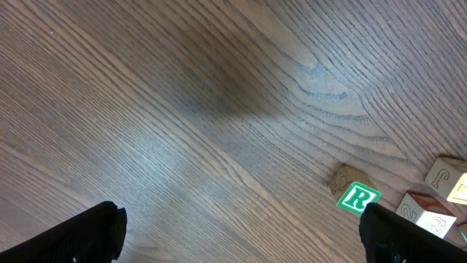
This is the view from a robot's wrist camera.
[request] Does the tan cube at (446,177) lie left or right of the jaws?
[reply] right
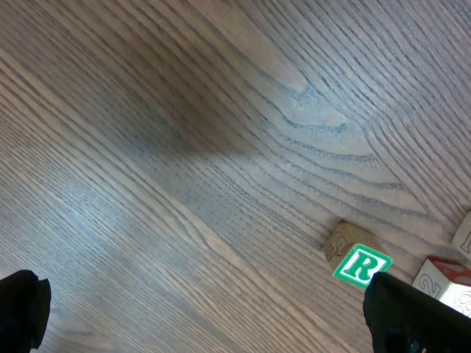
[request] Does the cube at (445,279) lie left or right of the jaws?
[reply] right
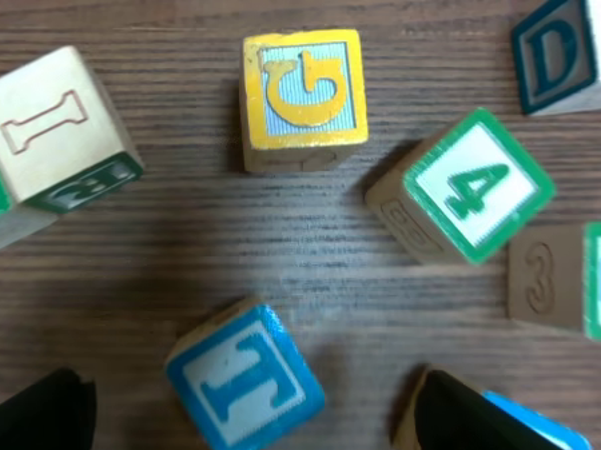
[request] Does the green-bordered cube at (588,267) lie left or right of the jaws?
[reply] right
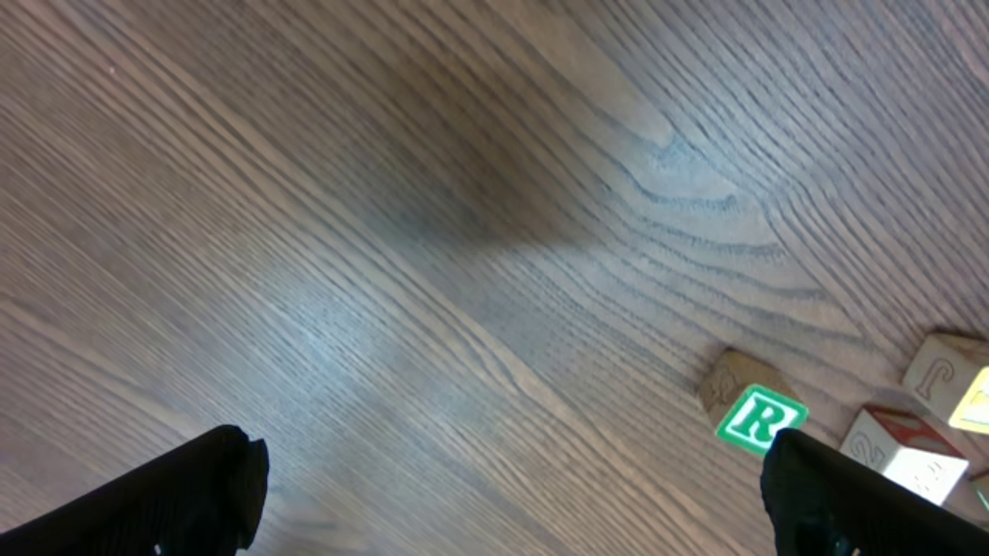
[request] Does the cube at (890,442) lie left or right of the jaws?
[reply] right
